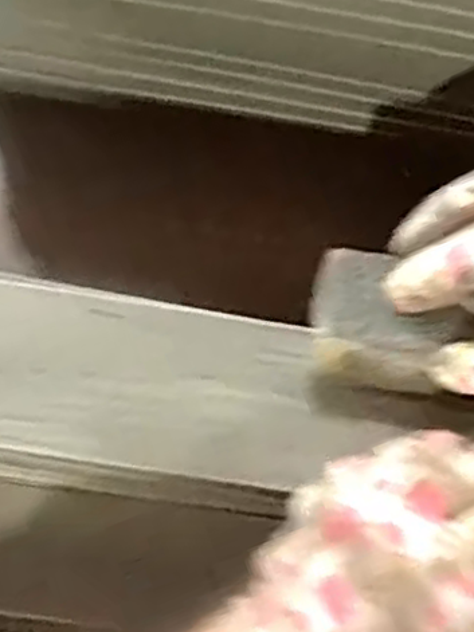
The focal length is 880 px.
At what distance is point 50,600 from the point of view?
439 mm

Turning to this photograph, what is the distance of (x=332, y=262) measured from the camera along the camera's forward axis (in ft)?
1.119

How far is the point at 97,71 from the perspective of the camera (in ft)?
1.555

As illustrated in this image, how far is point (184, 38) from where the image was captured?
1.482 ft

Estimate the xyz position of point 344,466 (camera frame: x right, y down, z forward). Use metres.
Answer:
(0.037, 0.053, 0.316)

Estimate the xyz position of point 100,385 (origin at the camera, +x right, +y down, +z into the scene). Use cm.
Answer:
(-5.2, 2.6, 32.8)

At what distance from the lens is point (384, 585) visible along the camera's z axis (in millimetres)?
281

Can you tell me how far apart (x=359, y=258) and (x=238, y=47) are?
0.173 meters

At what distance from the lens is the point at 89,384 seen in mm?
327

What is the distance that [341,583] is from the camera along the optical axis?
0.944ft

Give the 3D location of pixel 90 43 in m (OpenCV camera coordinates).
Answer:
(-0.079, -0.146, 0.458)

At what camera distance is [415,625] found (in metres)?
0.278

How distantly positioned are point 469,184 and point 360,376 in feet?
0.258

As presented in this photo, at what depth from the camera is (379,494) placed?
0.984 feet
